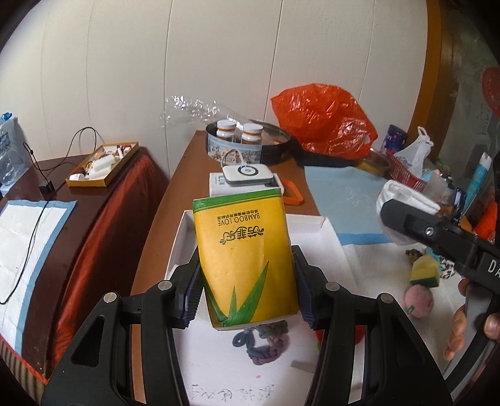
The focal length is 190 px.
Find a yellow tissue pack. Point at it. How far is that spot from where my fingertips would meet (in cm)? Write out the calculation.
Where the fingertips would meet: pixel (247, 254), depth: about 13.1 cm
Yellow tissue pack: pixel (242, 231), depth: about 9.5 cm
Forward = object depth - fingertip depth = 9.5 - 13.1 = -3.6 cm
Right of the fingertips: about -0.2 cm
Down from the fingertips: about -2.1 cm
Straight-line distance = sqrt(forward^2 + right^2 + down^2) = sqrt((-3.6)^2 + (-0.2)^2 + (-2.1)^2) = 4.2 cm
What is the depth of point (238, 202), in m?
0.099
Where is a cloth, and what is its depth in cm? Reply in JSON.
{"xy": [344, 193], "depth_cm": 47.4}
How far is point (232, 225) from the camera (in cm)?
9.6
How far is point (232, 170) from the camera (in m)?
0.375
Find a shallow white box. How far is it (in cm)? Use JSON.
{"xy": [214, 368], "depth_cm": 15.8}
